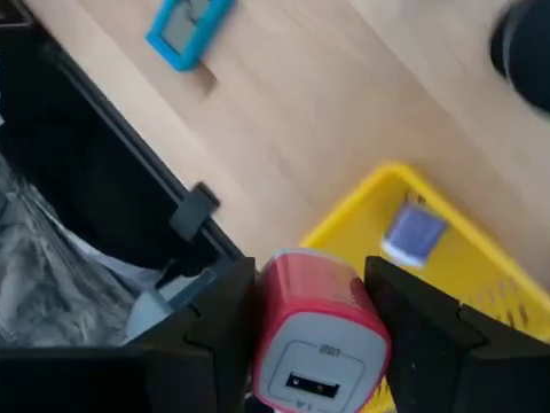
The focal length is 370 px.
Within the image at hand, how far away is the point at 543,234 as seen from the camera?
0.203 metres

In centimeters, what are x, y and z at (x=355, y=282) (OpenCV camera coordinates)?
(2.1, 2.0, 9.5)

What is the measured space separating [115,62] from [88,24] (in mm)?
35

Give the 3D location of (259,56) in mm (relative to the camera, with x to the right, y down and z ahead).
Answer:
(-10, -95, 236)

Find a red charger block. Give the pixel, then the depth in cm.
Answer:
[314,333], 7.7 cm

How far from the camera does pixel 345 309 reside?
0.253ft

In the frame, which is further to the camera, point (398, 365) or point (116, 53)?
point (116, 53)

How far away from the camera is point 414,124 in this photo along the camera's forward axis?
0.210 m

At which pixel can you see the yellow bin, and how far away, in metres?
(484, 270), 0.220 metres

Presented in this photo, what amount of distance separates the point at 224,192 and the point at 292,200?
0.059m

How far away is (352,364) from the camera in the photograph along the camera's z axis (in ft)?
0.263

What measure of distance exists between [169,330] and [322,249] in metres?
0.212

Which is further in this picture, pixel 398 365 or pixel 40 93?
pixel 40 93

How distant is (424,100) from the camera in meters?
0.203

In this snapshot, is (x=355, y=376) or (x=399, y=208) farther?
(x=399, y=208)

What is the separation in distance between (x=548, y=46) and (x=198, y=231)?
0.256 meters

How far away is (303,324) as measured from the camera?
0.251 feet

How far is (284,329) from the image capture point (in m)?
0.077

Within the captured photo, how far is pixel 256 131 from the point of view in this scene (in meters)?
0.259
